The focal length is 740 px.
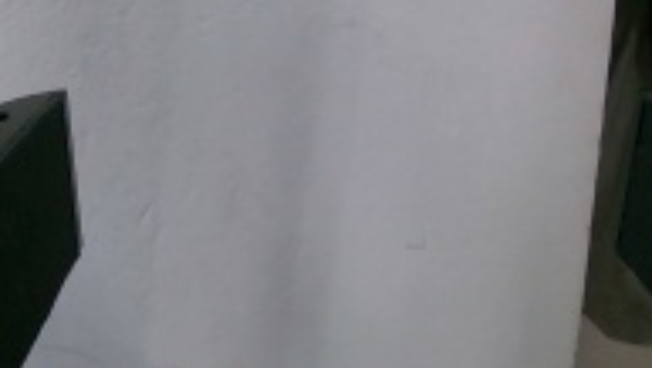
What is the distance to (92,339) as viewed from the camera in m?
0.270

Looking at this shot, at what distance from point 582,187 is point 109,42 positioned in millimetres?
174

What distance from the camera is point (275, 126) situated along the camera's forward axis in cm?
25.6

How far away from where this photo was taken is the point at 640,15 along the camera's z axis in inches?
11.70

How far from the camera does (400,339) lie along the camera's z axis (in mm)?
275

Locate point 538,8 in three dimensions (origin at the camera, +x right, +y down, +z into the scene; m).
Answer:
(0.073, -0.061, 0.252)

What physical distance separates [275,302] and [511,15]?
13.1cm

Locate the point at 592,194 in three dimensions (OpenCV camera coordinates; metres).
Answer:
(0.095, 0.003, 0.268)

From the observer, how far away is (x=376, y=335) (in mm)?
274

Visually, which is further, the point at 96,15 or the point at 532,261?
the point at 532,261

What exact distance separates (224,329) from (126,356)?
38 millimetres

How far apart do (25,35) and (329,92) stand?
10.8 centimetres

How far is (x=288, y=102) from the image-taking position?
0.835 feet

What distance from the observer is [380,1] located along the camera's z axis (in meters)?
0.248

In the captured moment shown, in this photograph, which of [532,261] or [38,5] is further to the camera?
[532,261]

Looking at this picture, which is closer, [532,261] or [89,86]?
[89,86]

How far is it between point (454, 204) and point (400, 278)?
1.30 inches

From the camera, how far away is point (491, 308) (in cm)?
27.4

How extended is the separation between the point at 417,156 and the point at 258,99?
5.9cm

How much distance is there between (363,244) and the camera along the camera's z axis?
0.267 m

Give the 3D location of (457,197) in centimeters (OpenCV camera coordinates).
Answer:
(4.6, 0.4, 26.5)
